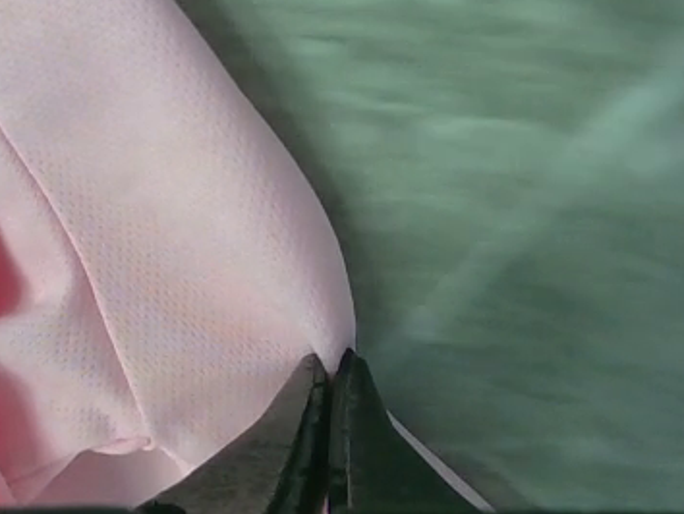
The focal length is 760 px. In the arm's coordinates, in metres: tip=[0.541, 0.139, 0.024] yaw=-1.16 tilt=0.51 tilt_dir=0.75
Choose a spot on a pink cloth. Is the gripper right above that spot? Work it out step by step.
Pink cloth: pixel (33, 263)
Going straight down, the gripper lands at: (334, 371)
Error right in the image ≈ -0.061 m
Error up in the image ≈ 0.019 m
Image right, in the arm's axes = (cos(yaw), sin(yaw)) = (cos(-1.16), sin(-1.16)) = (0.399, -0.917)
Image up, in the arm's axes = (-sin(yaw), cos(yaw)) = (0.917, 0.399)
Move = error right × image right + error up × image up = -0.061 × (0.399, -0.917) + 0.019 × (0.917, 0.399) = (-0.007, 0.064) m
Target = tip + move = (0.541, 0.139) + (-0.007, 0.064) = (0.534, 0.203) m
Distance to move = √((-0.007)² + 0.064²) = 0.064 m
Lined up (within 0.02 m)? 0.064 ≥ 0.02, so no
